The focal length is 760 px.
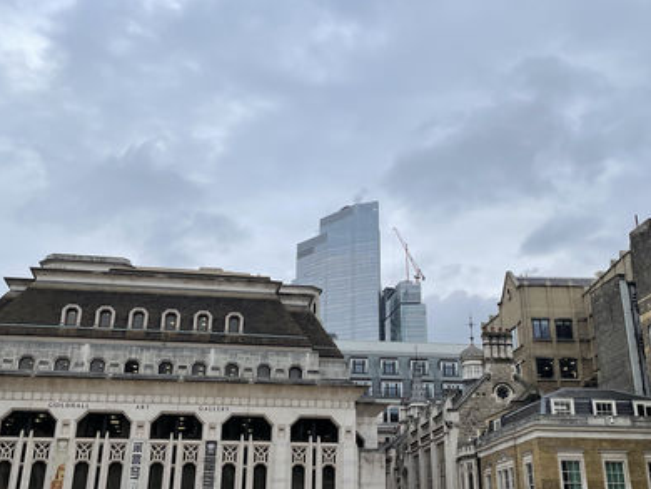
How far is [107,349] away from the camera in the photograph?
5247 centimetres

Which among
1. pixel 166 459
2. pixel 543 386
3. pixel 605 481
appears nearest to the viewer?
pixel 605 481

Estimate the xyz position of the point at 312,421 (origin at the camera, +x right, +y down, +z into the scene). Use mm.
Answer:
(-838, 12279, 53720)

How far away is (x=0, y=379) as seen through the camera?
1976 inches

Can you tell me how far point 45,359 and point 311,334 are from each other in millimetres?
18818

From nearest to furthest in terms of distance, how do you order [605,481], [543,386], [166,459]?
[605,481]
[166,459]
[543,386]

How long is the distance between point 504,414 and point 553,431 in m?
11.5

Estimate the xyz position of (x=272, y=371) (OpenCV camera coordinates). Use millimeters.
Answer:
(-3622, 8793, 53649)

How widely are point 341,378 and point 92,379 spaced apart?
1688 cm

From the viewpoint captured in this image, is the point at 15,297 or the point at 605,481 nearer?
the point at 605,481

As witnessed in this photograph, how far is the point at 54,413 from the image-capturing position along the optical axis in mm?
50116

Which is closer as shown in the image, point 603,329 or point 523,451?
point 523,451

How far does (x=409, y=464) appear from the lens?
6794 centimetres

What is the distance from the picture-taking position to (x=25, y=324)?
53.1m

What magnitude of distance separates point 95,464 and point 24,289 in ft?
53.2

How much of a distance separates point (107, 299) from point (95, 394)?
7.98 m

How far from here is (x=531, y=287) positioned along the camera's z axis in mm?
66042

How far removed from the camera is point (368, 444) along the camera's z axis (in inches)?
2194

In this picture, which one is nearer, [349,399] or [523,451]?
[523,451]

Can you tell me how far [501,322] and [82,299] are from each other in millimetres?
37652

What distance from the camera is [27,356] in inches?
2039

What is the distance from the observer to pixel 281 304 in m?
59.0

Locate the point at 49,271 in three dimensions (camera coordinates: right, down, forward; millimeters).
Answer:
(-20379, 1942, 57424)
